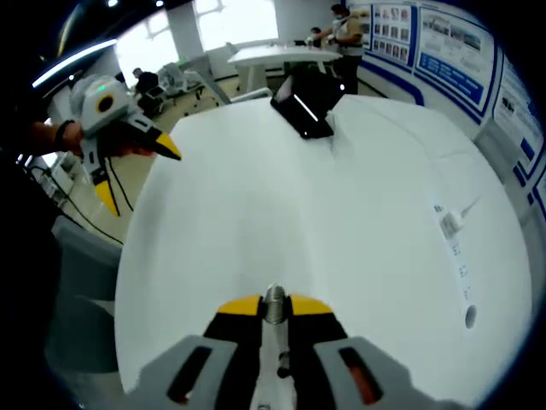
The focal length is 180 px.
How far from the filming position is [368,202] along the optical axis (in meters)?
0.250

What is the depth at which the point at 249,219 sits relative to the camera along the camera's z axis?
25.2cm

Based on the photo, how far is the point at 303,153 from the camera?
321mm

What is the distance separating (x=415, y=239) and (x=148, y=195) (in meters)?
0.489

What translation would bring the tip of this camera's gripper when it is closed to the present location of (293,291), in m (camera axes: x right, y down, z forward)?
(0.016, 0.031, 0.067)

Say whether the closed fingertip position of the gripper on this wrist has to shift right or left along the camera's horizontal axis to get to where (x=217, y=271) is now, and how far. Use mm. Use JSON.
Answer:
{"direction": "left", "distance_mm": 80}

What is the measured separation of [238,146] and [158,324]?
0.354 m

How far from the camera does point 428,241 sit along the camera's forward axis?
0.200 m

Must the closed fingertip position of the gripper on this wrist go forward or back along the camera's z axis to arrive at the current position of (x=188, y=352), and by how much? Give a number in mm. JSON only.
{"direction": "back", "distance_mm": 80}

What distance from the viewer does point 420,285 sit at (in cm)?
16.9

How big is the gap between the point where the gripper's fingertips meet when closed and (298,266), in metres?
0.088

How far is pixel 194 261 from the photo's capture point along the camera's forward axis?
223mm

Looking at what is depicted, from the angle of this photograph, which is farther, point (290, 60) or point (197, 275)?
point (290, 60)

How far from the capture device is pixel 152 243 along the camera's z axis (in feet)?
0.796

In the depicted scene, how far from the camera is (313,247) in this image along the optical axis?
22.2cm

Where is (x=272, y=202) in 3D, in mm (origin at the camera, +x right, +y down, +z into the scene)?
(-5, -13, 265)

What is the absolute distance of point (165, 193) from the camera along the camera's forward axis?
30.1 centimetres

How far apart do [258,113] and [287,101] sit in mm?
88

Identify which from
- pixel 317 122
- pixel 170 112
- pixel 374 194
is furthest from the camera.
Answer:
pixel 170 112

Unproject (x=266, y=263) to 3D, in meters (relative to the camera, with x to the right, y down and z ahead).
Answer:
(-0.012, 0.064, 0.216)

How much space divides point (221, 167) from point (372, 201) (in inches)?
10.63

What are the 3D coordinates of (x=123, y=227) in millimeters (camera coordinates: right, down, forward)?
(-1447, 150, 1239)

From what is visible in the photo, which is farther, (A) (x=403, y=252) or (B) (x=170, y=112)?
(B) (x=170, y=112)

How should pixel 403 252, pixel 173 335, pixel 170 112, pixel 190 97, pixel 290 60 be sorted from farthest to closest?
pixel 190 97 → pixel 170 112 → pixel 290 60 → pixel 403 252 → pixel 173 335

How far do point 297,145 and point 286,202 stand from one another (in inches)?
5.48

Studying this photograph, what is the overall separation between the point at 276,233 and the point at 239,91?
3142 mm

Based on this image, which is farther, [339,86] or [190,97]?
[190,97]
